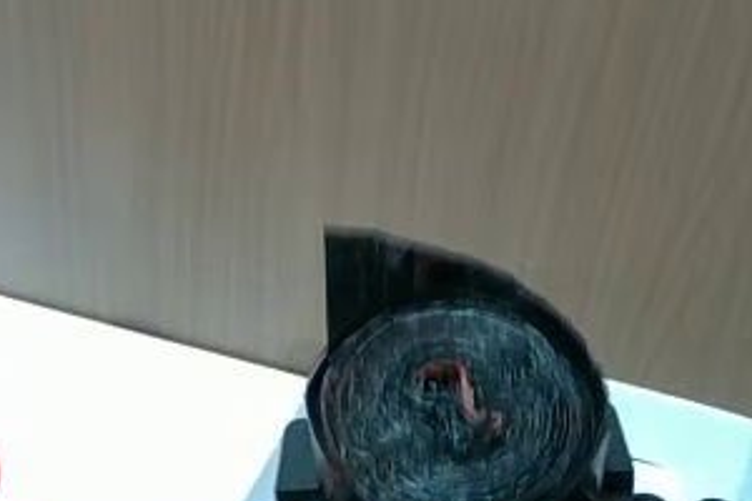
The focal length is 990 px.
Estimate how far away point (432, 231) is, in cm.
45.5
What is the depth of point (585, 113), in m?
0.412
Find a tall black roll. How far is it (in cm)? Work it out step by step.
Position in the image: (459, 394)
Edge pixels: (319, 447), (602, 447)
Apparent size = 602 - 319 = 283 px
Actual size ~ 3.7 cm
Distance from the camera = focal length * actual size / apparent size = 990 * 3.7 / 283 = 12.9 cm
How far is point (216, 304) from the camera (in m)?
0.505
